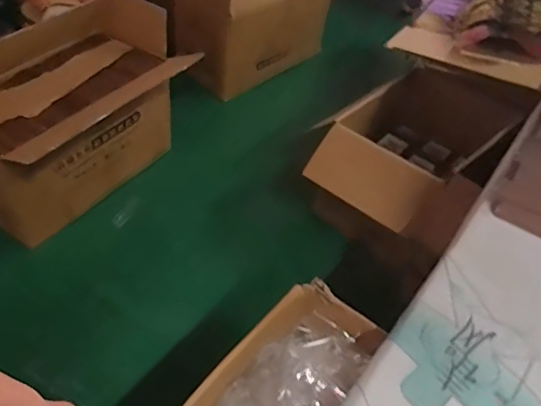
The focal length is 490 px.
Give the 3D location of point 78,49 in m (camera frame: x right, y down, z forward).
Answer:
(-0.724, -0.580, 1.740)

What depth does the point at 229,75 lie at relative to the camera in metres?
2.311

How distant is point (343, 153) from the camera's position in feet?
5.031

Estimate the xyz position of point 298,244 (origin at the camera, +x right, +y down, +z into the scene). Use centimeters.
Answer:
(9.4, 14.6, 177.0)

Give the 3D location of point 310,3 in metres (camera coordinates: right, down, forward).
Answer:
(0.183, -0.949, 2.332)

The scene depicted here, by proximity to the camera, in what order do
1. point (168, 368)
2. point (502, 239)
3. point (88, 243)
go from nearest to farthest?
point (502, 239) < point (168, 368) < point (88, 243)

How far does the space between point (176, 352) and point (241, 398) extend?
0.718 metres

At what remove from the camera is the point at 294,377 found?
2.690 feet

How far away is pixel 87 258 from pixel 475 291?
1260 millimetres

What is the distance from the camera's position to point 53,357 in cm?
149.6

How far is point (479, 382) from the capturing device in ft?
2.612

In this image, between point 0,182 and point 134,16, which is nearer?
point 0,182

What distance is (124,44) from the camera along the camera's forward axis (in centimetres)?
179.8

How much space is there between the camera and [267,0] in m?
2.175

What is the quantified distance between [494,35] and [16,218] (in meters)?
1.759

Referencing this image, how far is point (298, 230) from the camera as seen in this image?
5.827 ft

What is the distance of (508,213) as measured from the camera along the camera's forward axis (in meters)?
1.045

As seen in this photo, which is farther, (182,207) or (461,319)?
(182,207)

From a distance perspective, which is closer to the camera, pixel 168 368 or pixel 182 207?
pixel 168 368

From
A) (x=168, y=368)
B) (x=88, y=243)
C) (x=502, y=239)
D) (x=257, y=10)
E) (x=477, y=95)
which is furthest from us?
(x=257, y=10)

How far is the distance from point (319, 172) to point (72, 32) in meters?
1.030

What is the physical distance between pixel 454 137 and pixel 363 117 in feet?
1.338

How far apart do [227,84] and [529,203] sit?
1595 millimetres
